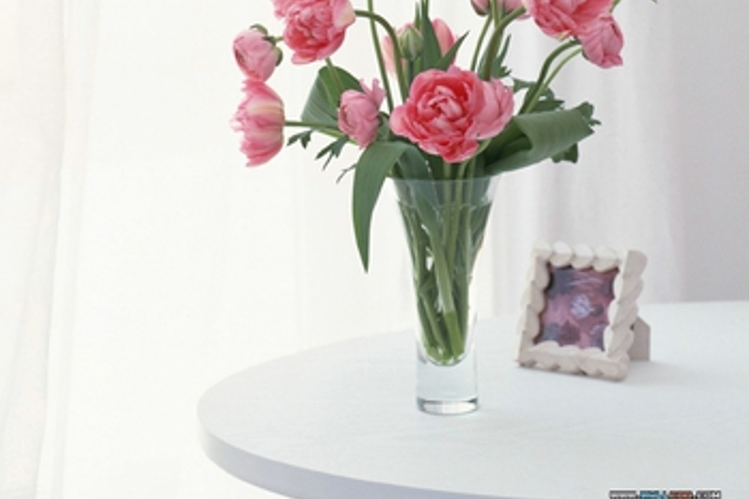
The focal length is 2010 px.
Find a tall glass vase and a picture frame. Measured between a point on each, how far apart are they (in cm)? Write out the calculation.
Tall glass vase: pixel (446, 283), depth ≈ 181.5 cm
Picture frame: pixel (583, 311), depth ≈ 197.6 cm
Gap in the image plane ≈ 15.3 cm
Depth gap = 197.6 − 181.5 = 16.1 cm
Total distance = √(gap in the image plane² + depth gap²) = √(15.3² + 16.1²) = 22.2 cm
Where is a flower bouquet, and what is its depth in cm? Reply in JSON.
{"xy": [435, 101], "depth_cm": 169.3}
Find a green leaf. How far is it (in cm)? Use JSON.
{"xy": [371, 187], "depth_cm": 173.6}
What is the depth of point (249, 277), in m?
2.497
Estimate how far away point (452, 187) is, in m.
1.790
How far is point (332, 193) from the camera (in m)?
2.537
